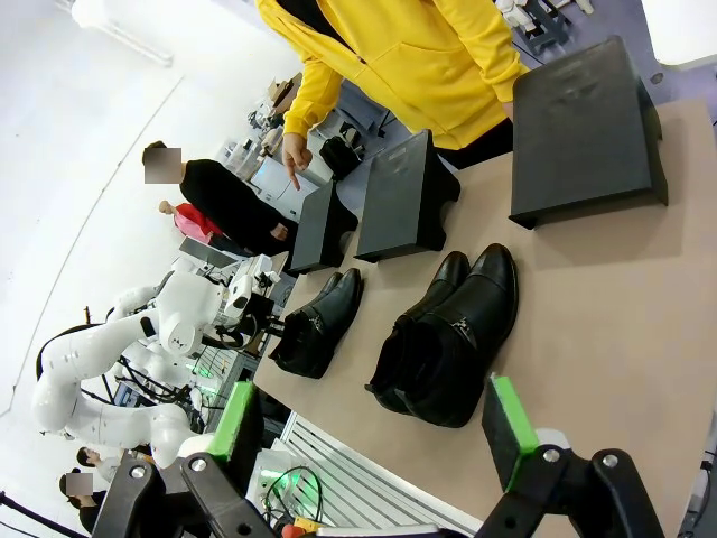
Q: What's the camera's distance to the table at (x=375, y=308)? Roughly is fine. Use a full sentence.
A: The table at (x=375, y=308) has a depth from the camera of 843 mm.
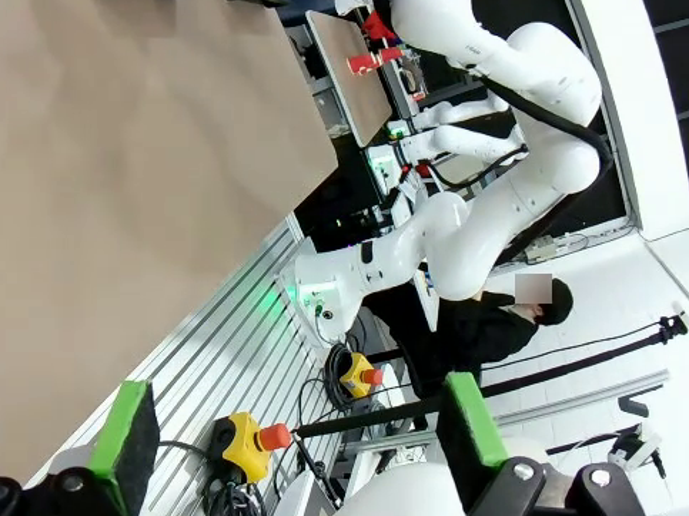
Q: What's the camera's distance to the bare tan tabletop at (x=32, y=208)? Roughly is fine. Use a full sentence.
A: The bare tan tabletop at (x=32, y=208) has a depth from the camera of 359 mm.
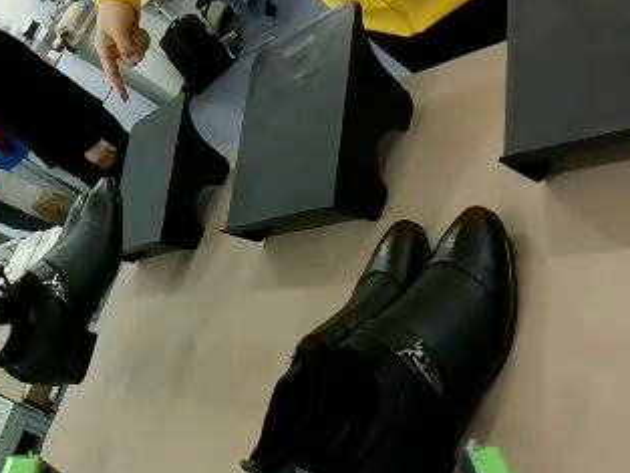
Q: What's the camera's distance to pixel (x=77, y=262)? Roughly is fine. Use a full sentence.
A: Pixel (x=77, y=262) has a depth from the camera of 867 mm.
